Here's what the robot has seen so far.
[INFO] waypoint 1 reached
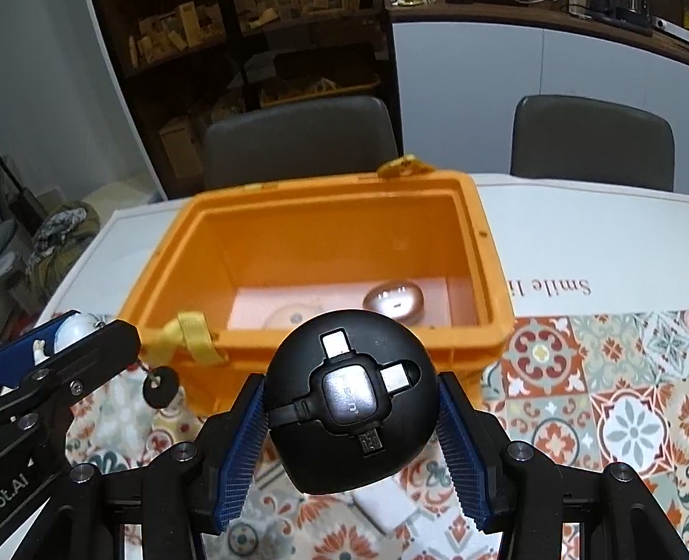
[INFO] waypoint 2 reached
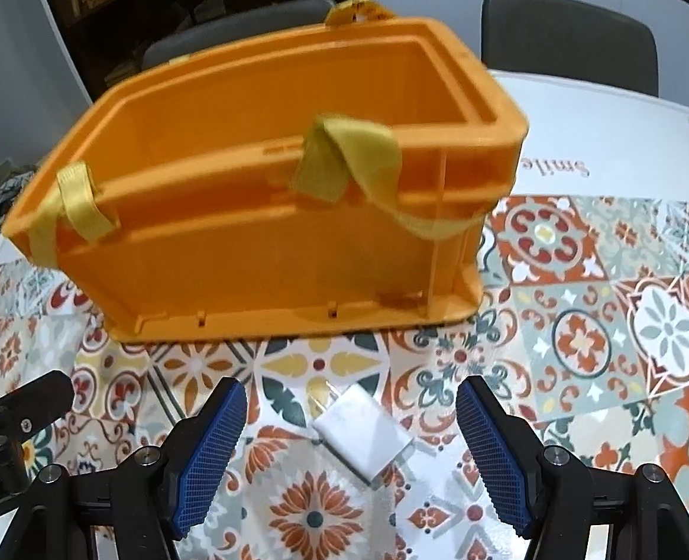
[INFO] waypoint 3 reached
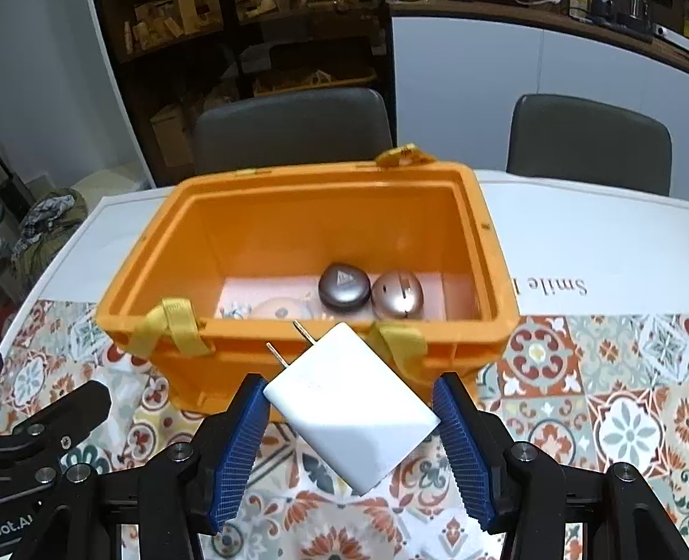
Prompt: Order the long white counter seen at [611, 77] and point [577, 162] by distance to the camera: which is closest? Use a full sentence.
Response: When the long white counter seen at [611, 77] and point [577, 162] are compared by distance to the camera, the closer is point [577, 162].

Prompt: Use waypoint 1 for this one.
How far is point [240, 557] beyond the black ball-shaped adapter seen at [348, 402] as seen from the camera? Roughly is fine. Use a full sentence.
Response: The depth of point [240, 557] minus the depth of the black ball-shaped adapter seen at [348, 402] comes out to 14 cm.

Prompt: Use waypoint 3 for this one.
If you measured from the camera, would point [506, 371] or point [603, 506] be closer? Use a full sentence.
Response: For point [506, 371] versus point [603, 506], closer to the camera is point [603, 506].

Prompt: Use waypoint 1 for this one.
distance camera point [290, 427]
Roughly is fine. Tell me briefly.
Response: The camera is separated from point [290, 427] by 10 cm.

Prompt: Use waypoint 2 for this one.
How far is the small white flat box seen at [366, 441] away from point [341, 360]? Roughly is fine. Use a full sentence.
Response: The 3D distance between the small white flat box seen at [366, 441] and point [341, 360] comes to 6 cm.

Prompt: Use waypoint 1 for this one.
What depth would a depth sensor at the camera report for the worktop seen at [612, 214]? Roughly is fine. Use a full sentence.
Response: Along the camera's viewing axis, the worktop seen at [612, 214] is 47 cm out.

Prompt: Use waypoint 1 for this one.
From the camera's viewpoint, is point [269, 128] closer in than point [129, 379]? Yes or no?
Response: no

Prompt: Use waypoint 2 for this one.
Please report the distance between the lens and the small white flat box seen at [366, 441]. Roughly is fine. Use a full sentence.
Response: In camera coordinates, the small white flat box seen at [366, 441] has a depth of 18 cm.

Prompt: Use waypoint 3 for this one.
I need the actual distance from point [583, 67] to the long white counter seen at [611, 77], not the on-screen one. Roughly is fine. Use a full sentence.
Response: Point [583, 67] and the long white counter seen at [611, 77] are 11 cm apart.

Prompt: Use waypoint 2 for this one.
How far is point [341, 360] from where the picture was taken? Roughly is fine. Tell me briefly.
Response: The image puts point [341, 360] at a depth of 23 cm.

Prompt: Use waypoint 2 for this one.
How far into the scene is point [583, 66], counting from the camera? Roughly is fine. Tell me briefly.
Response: Point [583, 66] has a depth from the camera of 44 cm.

